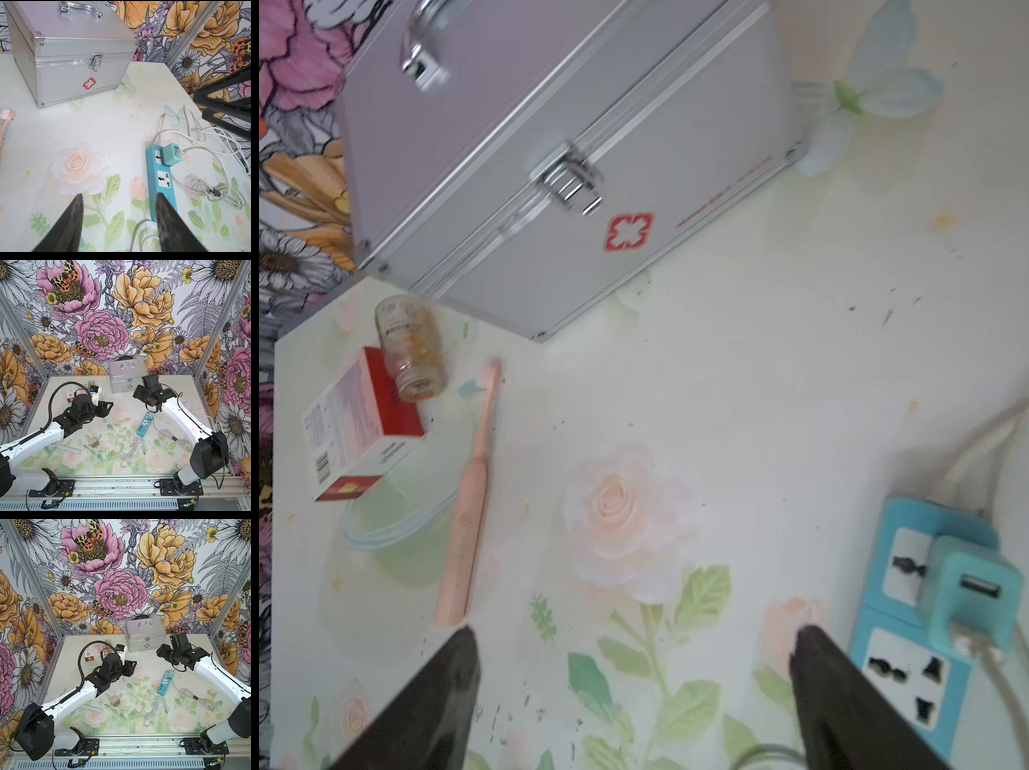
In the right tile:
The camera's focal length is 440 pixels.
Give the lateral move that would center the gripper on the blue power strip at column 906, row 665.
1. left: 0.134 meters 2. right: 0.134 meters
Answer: 2. right: 0.134 meters
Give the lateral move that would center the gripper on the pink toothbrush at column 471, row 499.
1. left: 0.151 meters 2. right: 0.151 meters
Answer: 1. left: 0.151 meters
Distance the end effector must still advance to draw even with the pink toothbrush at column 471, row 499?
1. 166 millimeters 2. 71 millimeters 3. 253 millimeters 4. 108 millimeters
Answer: 3. 253 millimeters
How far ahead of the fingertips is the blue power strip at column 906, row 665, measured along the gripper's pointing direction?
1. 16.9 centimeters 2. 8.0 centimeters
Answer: 2. 8.0 centimeters
